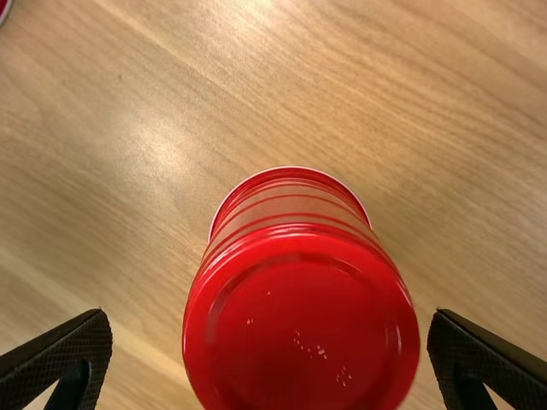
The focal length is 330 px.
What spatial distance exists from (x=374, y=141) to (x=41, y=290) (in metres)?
0.223

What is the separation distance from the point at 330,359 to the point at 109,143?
0.570 ft

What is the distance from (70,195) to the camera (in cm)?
20.0

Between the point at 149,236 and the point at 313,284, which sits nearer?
the point at 313,284

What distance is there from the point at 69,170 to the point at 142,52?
82 millimetres

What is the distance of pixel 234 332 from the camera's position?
0.279ft

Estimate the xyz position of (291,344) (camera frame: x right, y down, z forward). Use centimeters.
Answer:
(0.6, 3.5, 8.5)

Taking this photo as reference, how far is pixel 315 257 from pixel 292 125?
0.124 m

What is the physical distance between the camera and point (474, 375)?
0.075m

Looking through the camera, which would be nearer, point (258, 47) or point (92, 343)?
point (92, 343)

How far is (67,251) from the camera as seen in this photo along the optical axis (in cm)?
20.3

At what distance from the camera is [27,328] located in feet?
0.688

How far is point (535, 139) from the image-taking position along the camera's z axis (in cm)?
18.5

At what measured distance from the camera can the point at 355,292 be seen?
8.2cm

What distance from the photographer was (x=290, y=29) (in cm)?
18.5

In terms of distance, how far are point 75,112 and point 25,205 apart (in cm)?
6.6

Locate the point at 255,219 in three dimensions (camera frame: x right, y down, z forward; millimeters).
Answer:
(-3, 4, 97)

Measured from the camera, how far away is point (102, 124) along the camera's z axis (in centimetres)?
19.5

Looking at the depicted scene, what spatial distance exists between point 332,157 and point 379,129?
3.0 centimetres

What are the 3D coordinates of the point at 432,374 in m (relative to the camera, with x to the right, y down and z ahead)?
(0.101, 0.104, 0.202)

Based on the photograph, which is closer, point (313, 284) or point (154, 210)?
point (313, 284)
